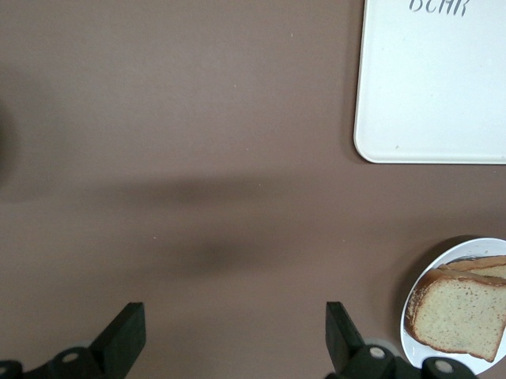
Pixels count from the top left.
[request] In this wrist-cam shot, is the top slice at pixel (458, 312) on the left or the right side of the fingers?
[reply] right
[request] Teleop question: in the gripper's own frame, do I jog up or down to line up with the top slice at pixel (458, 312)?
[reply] down
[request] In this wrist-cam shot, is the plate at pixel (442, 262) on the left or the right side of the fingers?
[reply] right
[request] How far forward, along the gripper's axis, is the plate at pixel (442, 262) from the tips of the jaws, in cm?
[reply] about 24.4 cm
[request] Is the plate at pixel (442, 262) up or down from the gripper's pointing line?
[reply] down
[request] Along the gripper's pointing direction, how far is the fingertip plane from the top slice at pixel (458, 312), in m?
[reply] about 0.220 m
